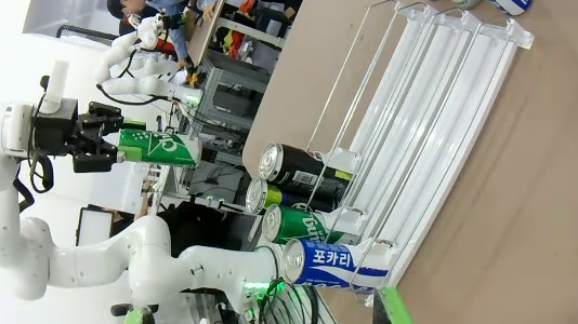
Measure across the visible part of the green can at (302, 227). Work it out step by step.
Physical span ≈ 13.8 cm
Edges: (263, 221), (358, 238)
Span in the image = √((358 − 263)² + (238 − 221)²) = 97 px
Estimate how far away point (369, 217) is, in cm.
54.7
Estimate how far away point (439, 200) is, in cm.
44.1
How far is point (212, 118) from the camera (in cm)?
250.7
